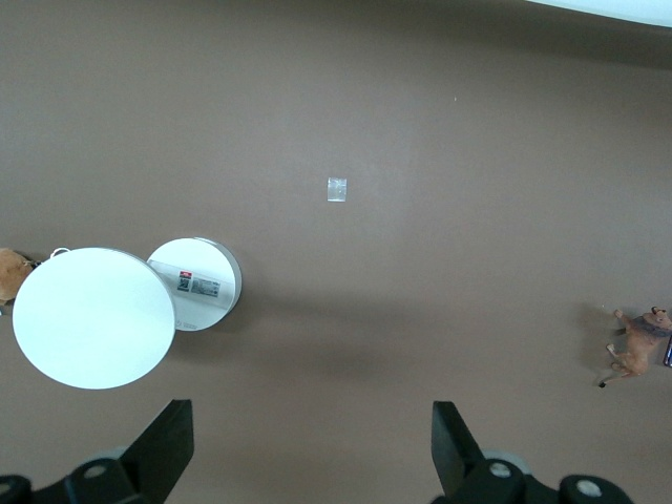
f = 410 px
Query: Distance between the surface at (449, 170) and the surface at (637, 65) please
Reply in plain English.
Result: I get 0.285 m.
Query: Distance, the surface at (368, 474) to the surface at (463, 252)? Reply in plain English.
Result: approx 0.341 m
Query: Quick check: how far is the surface at (84, 335) from the surface at (226, 38)? Reply in plain English.
Result: 0.397 m
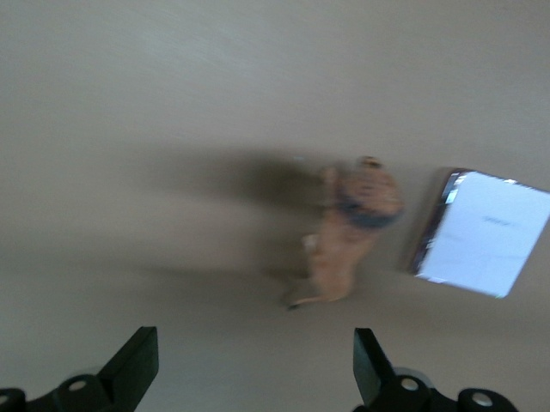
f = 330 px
Query: Distance between the surface at (528, 134) and the surface at (533, 203) please
Reply in plain English.
Result: I get 0.050 m.
Query: Distance, the surface at (446, 44) to the surface at (522, 18)? Reply in plain English.
Result: approx 0.050 m
Query: Quick check: how far is the surface at (45, 272) from the surface at (252, 281)? Reply in plain English.
Result: 0.152 m
